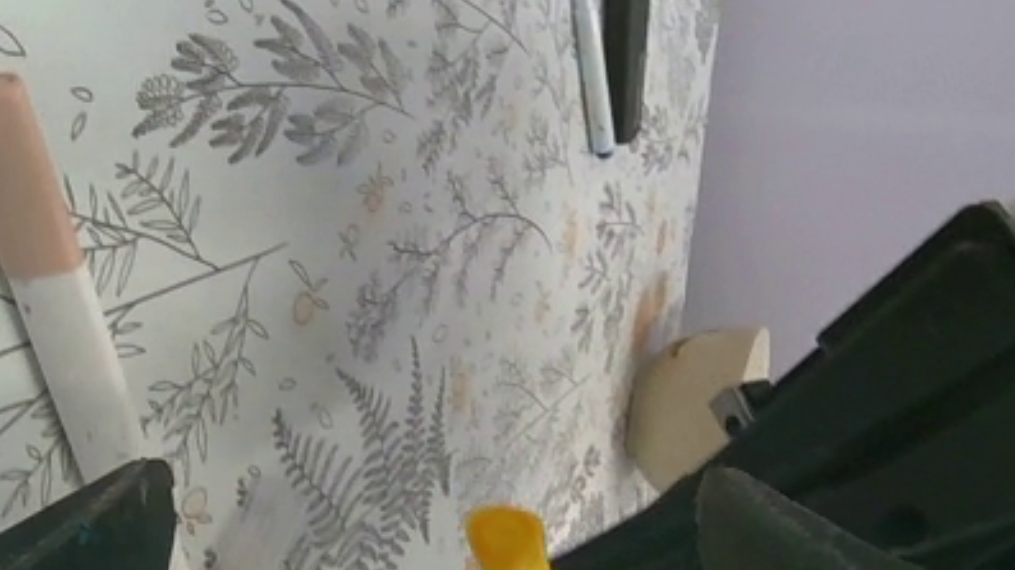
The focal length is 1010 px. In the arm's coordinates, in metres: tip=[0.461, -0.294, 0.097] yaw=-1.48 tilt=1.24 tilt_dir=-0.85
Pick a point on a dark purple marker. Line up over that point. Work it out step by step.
Dark purple marker: pixel (627, 1)
Where the gripper would land: (87, 428)
Offset right in the picture ≈ 0.306 m
Offset up in the picture ≈ 0.089 m
Picture right, in the arm's axes = (cos(yaw), sin(yaw)) = (cos(-1.48), sin(-1.48)) = (0.091, -0.996)
Picture up, in the arm's axes = (-sin(yaw), cos(yaw)) = (0.996, 0.091)
Move = offset right × picture right + offset up × picture up = 0.306 × (0.091, -0.996) + 0.089 × (0.996, 0.091) = (0.116, -0.297) m
Goal = tip + move = (0.461, -0.294) + (0.116, -0.297) = (0.577, -0.591) m
Distance to move = √(0.116² + (-0.297)²) = 0.319 m
Lined up before moving (within 0.02 m)? 0.319 ≥ 0.02, so no
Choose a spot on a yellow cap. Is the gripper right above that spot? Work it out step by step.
Yellow cap: pixel (507, 568)
Where the gripper would land: (87, 428)
Offset right in the picture ≈ 0.012 m
Offset up in the picture ≈ -0.018 m
Picture right, in the arm's axes = (cos(yaw), sin(yaw)) = (cos(-1.48), sin(-1.48)) = (0.091, -0.996)
Picture up, in the arm's axes = (-sin(yaw), cos(yaw)) = (0.996, 0.091)
Move = offset right × picture right + offset up × picture up = 0.012 × (0.091, -0.996) + (-0.018) × (0.996, 0.091) = (-0.017, -0.014) m
Goal = tip + move = (0.461, -0.294) + (-0.017, -0.014) = (0.444, -0.308) m
Distance to move = √((-0.017)² + (-0.014)²) = 0.022 m
Lined up (within 0.02 m)? 0.022 ≥ 0.02, so no
